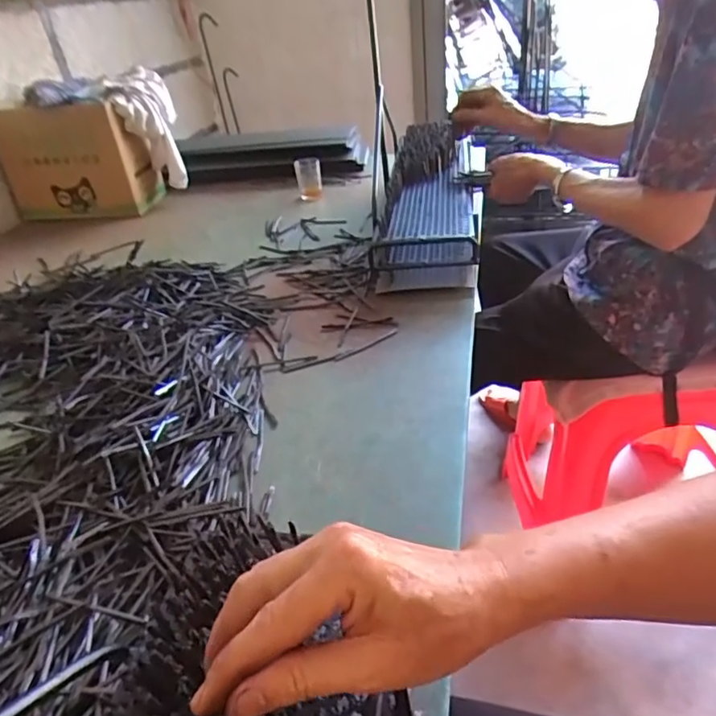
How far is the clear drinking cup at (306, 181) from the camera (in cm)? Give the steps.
Opposite edges: (305, 158), (312, 200)
Physical span ≈ 9.5 cm
Span in the image = √((312 − 305)² + (200 − 158)²) = 43 px
Focal length ≈ 570 px
Distance from the camera = focal length × physical span ÷ span in the image = 570 × 9.5 ÷ 43 = 125.9 cm
